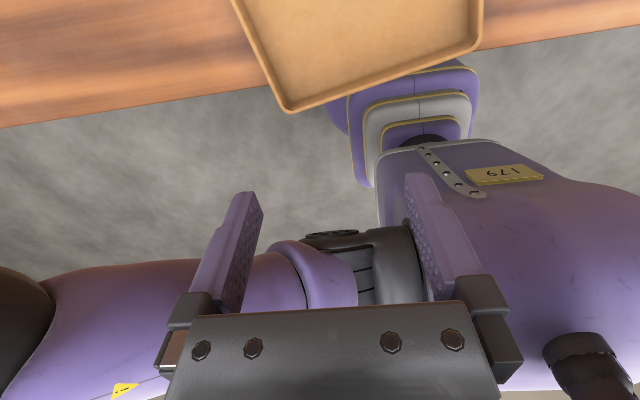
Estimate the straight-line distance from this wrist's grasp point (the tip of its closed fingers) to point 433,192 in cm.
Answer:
4.6

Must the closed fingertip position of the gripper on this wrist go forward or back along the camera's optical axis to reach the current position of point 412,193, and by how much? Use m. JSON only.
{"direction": "back", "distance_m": 0.020}

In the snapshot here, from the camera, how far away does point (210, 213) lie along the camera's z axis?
1482 millimetres

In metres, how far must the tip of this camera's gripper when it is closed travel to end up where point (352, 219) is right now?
1.379

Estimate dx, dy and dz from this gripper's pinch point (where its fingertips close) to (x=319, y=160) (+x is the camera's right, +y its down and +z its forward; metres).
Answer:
(-0.007, -0.177, 1.114)

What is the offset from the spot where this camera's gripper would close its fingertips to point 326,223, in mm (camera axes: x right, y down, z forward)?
(32, 132, 1388)

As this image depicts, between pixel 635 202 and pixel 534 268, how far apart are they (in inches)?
4.18

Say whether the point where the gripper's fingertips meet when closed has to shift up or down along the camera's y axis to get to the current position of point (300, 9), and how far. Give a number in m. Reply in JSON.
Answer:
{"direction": "up", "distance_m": 0.139}

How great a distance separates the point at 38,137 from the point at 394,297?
1.646 meters

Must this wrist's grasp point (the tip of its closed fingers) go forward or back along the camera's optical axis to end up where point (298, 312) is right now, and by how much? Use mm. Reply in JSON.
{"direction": "back", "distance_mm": 61}

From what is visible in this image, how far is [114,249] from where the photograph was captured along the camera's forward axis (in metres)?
1.705

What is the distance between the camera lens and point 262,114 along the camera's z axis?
43.44 inches

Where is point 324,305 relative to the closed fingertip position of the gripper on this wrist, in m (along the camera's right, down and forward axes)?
(-0.001, 0.079, 0.069)

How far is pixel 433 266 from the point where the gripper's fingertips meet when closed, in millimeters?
58

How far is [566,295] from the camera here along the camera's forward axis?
0.175m

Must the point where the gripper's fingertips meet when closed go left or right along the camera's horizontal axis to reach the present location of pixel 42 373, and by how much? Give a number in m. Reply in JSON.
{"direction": "left", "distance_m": 0.116}

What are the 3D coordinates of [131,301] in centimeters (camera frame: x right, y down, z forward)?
(-9.4, 5.1, 13.7)

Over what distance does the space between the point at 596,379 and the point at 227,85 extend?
332 mm

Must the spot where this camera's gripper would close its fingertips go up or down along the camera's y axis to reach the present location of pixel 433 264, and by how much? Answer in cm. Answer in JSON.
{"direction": "down", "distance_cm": 2.3}

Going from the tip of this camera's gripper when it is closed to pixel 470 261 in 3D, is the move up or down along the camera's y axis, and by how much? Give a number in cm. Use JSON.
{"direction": "down", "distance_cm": 2.1}
